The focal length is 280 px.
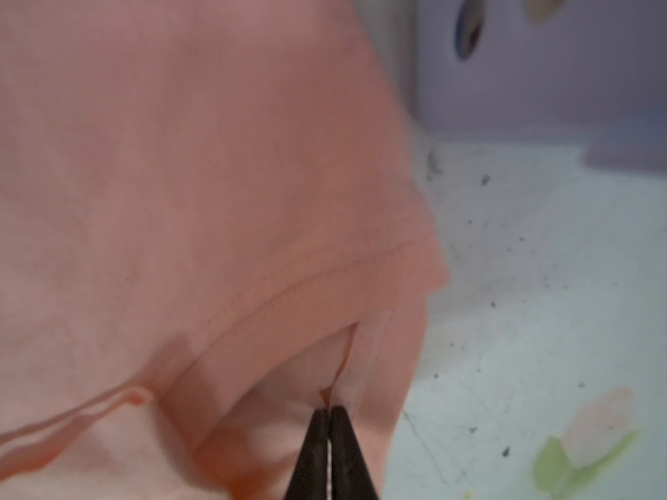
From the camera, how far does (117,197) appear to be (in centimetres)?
6.3

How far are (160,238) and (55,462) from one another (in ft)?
0.23

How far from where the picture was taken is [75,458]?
76 millimetres

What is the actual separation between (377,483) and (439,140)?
0.394ft

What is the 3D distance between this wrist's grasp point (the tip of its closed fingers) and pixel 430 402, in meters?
0.04

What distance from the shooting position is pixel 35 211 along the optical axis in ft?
0.20

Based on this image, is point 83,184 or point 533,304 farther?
point 533,304

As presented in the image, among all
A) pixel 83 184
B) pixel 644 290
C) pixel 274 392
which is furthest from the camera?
pixel 644 290

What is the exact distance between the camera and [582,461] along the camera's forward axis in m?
0.14

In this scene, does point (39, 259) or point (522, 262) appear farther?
point (522, 262)

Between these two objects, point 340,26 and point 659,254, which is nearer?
point 340,26

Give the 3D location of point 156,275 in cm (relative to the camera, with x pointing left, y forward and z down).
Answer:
(4.4, 6.9, 0.6)

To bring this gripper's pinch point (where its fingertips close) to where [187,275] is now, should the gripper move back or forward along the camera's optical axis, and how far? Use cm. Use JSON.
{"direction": "back", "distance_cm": 2.1}

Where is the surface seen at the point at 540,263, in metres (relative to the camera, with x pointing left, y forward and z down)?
(-0.069, 0.095, 0.005)

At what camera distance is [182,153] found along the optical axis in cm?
6.4

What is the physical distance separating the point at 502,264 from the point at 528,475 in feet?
0.36

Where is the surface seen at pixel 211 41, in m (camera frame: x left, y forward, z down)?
(0.025, 0.060, -0.040)

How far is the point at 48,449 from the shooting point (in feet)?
0.24

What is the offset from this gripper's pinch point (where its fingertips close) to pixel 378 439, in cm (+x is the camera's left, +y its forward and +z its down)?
(-1.9, 1.0, 1.1)

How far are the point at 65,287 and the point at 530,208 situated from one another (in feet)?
0.42

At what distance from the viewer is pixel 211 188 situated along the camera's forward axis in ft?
0.22

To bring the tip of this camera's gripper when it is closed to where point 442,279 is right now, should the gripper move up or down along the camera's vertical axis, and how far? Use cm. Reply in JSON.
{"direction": "up", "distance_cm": 4.6}

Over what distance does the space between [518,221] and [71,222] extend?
0.12 meters

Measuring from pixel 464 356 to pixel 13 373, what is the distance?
13.1 centimetres

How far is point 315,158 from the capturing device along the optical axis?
0.07m

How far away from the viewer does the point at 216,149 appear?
0.213 feet

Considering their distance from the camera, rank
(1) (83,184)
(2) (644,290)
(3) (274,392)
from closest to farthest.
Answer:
(1) (83,184)
(3) (274,392)
(2) (644,290)
